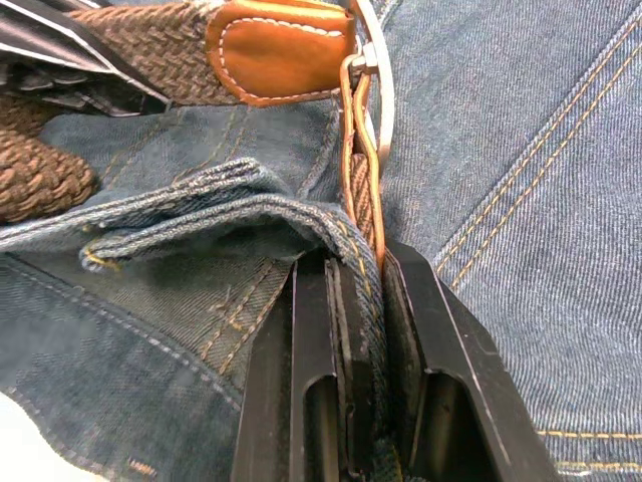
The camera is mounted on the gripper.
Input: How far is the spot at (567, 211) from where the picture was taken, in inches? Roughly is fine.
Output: 4 in
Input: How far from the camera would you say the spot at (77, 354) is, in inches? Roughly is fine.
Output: 4 in
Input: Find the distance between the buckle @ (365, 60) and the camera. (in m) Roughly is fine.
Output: 0.09 m
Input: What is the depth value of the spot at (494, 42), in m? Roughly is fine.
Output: 0.13 m
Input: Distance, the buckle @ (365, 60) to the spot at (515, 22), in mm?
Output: 80 mm
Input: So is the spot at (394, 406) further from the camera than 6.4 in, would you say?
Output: no
